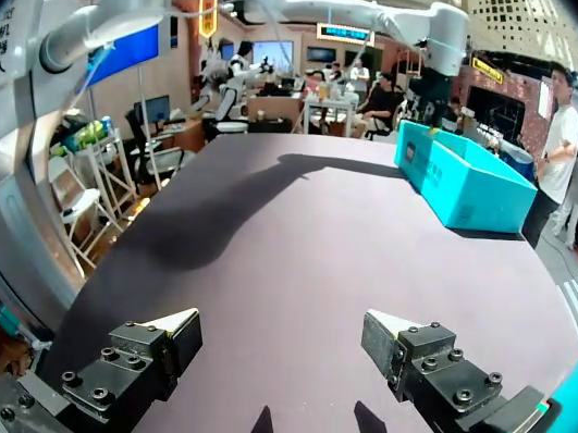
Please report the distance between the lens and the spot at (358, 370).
0.189 m
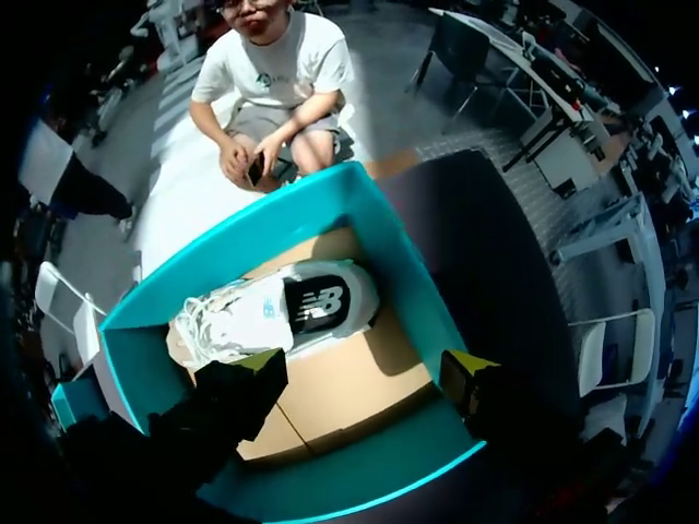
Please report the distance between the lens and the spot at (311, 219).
0.251 m
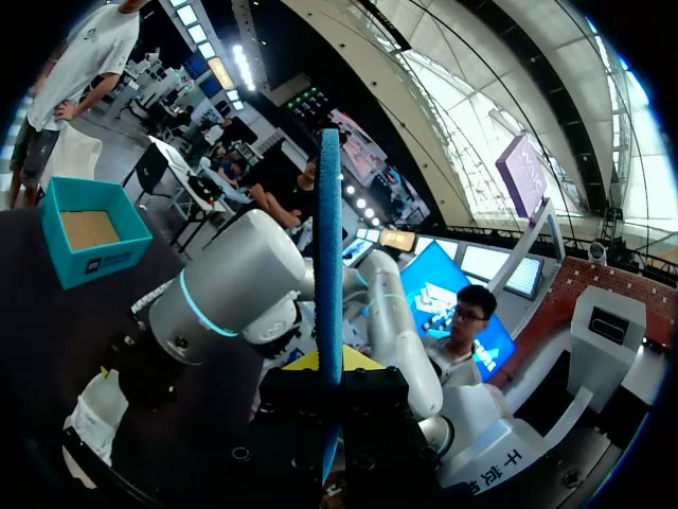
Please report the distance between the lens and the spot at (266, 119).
5.361 m
